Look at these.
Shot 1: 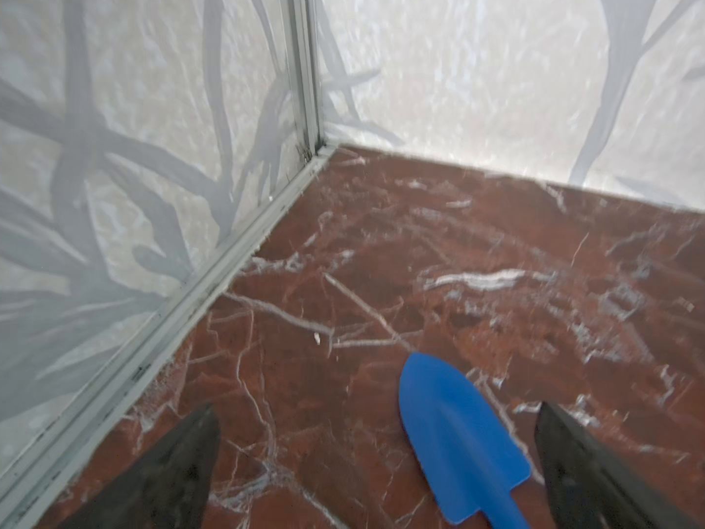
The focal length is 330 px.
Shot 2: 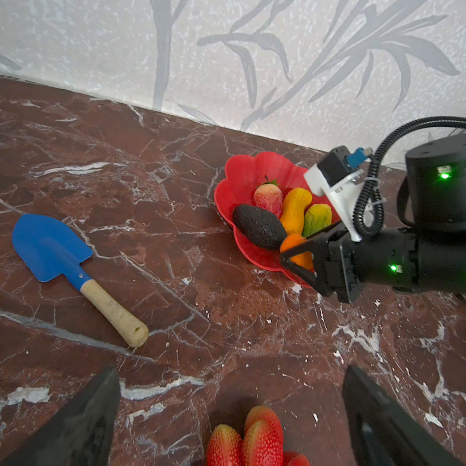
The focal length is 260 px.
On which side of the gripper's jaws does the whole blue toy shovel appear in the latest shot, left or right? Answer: left
